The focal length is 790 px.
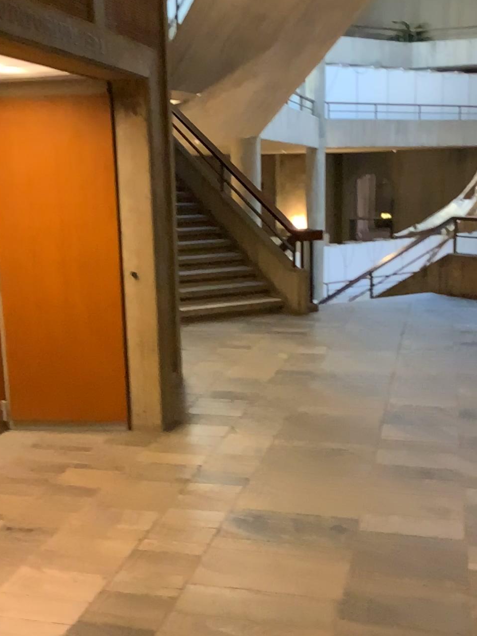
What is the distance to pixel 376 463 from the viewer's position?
4.18 m

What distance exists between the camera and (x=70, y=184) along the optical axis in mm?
4634

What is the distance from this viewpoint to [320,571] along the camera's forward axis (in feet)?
10.1

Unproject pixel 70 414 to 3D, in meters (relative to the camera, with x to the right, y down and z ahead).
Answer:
(-1.05, 0.61, 4.91)

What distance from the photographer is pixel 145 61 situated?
4465mm

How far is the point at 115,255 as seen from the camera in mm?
4705

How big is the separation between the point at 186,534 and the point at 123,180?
215cm

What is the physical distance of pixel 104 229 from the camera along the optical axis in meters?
4.69

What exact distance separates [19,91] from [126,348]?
1607mm

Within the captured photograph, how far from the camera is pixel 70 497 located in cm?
382

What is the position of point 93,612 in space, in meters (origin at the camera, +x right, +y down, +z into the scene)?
(-0.52, 1.05, 2.80)

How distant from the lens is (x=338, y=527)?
11.3 feet

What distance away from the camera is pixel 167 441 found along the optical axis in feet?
15.1

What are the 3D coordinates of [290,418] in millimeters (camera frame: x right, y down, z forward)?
(322, 628, 4910)
